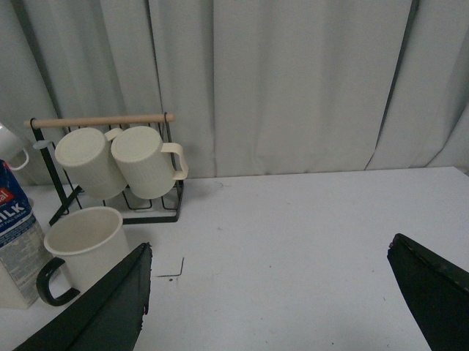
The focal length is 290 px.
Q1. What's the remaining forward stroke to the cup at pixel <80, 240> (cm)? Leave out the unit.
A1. 23.7

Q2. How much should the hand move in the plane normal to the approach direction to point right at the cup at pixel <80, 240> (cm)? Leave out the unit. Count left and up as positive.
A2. (22.9, -21.4)

